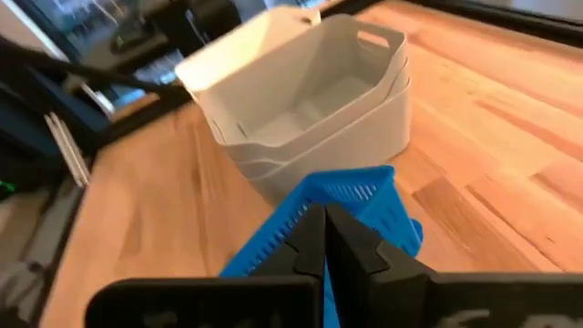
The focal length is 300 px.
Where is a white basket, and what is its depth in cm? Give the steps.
Location: (371, 140)
Opposite edges: (267, 200), (410, 114)
Size in the image = sqrt((410 - 267)^2 + (200 - 114)^2) = 167 px
Actual size ≈ 16.8 cm
Depth = focal length * actual size / size in the image = 300 * 16.8 / 167 = 30.2 cm
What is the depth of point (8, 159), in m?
0.648
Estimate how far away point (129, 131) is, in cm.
63.7
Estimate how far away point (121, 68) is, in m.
0.893
